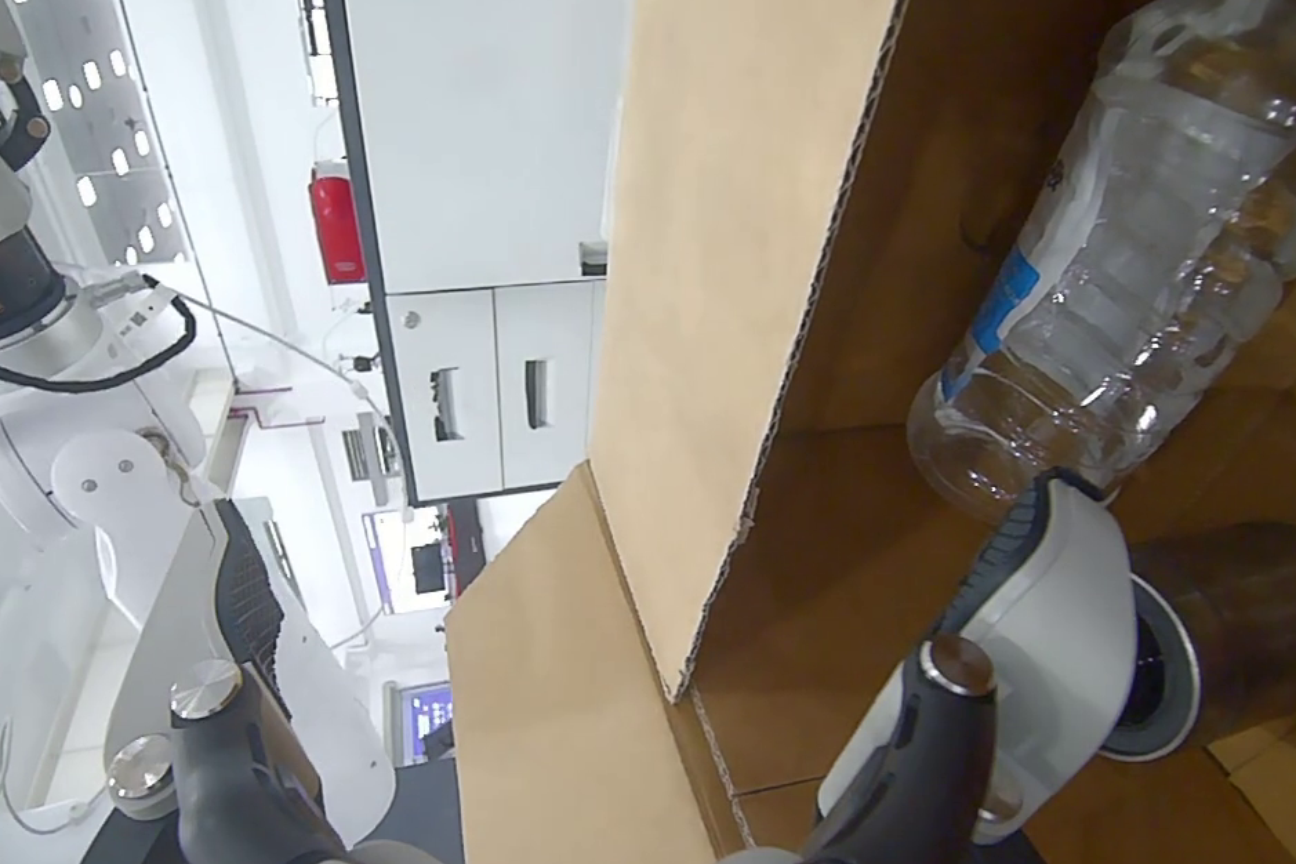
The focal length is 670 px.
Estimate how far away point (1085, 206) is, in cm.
17.0
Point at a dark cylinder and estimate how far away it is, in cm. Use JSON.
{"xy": [1255, 619], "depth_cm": 14.9}
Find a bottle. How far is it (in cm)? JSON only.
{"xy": [1114, 356], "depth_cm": 17.9}
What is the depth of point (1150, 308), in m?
0.169
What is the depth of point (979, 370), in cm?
20.9
